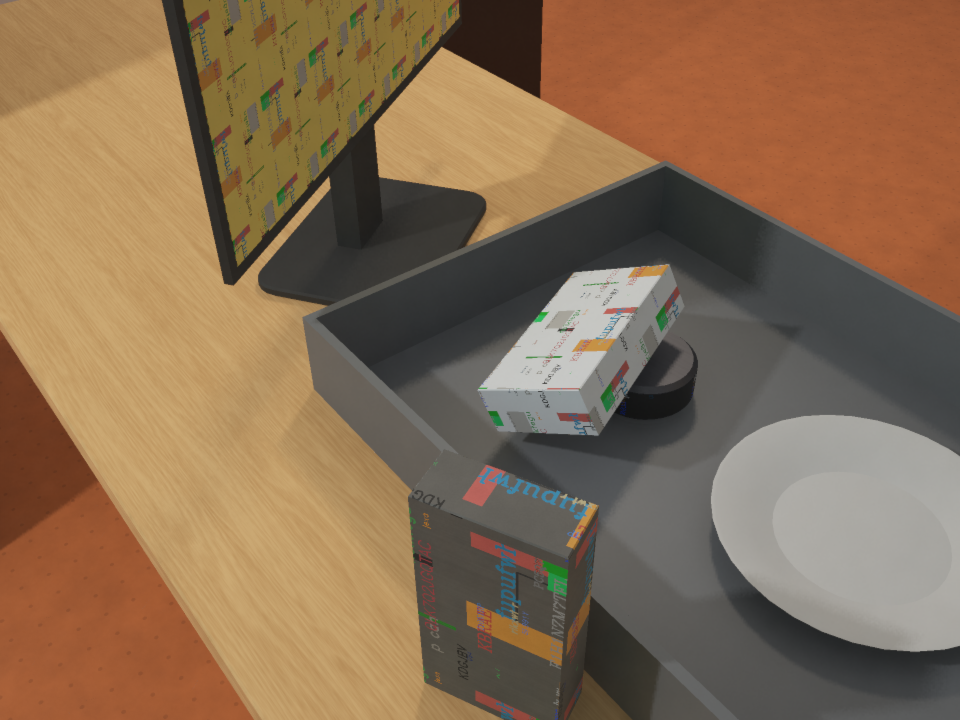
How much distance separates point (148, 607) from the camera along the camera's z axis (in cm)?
139.1

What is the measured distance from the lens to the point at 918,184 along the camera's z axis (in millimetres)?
2245

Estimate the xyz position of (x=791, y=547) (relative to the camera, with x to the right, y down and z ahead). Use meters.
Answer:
(0.214, 0.129, 0.681)

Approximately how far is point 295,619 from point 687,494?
29.1 centimetres

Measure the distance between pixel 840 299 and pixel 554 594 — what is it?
1.551 feet

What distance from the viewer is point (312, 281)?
0.925 metres

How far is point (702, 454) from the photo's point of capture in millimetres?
756

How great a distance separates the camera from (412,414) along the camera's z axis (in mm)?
689

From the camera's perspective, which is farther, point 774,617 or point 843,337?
point 843,337

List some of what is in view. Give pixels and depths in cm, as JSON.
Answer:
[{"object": "plate", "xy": [847, 528], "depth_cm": 69.4}, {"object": "box", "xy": [502, 588], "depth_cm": 51.2}]

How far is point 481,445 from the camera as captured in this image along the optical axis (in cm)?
76.7

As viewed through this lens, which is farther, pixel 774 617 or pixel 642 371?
pixel 642 371

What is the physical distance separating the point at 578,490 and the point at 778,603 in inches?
6.50

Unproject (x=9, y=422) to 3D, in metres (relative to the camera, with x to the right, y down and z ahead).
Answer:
(-0.798, 0.106, 1.685)

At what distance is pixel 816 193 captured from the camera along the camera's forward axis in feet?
7.288

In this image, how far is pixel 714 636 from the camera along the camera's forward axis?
63.3cm

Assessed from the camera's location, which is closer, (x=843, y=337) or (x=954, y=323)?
(x=954, y=323)

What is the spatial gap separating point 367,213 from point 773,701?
57.8 cm
